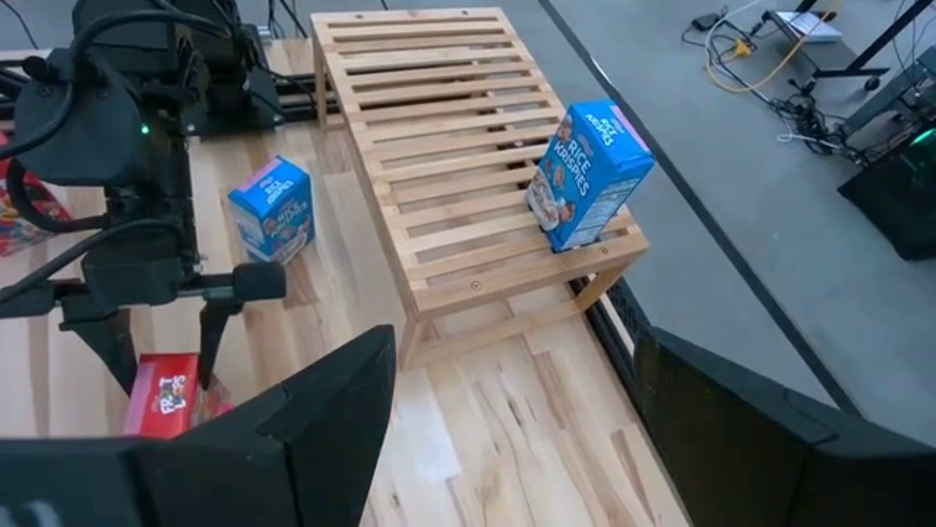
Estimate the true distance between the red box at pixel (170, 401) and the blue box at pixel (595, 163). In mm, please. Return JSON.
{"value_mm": 382}
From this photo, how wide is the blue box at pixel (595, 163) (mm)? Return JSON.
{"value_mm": 82}
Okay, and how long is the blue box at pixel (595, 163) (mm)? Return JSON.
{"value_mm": 125}
